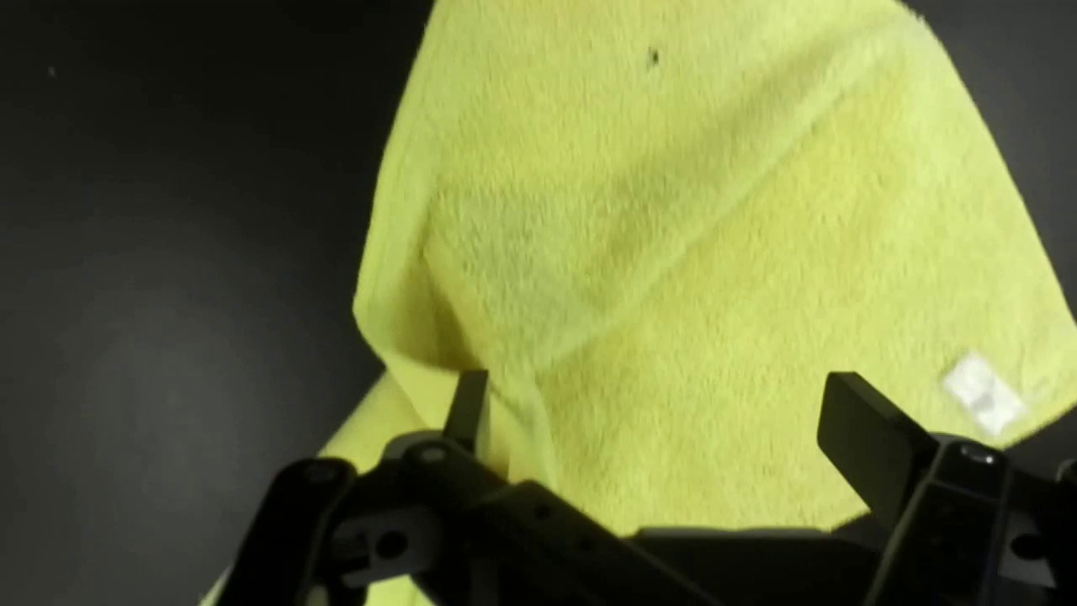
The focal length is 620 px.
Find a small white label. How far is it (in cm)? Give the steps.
Pixel: (984, 393)
Edge pixels: (966, 411), (1000, 378)
Size in the image = √((1000 - 966)² + (411 - 378)²) = 47 px
Real size ≈ 1.9 cm
Depth = focal length × real size / size in the image = 620 × 1.9 / 47 = 25.1 cm
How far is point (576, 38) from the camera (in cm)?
22.3
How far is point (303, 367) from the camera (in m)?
0.249
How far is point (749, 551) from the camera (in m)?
0.092
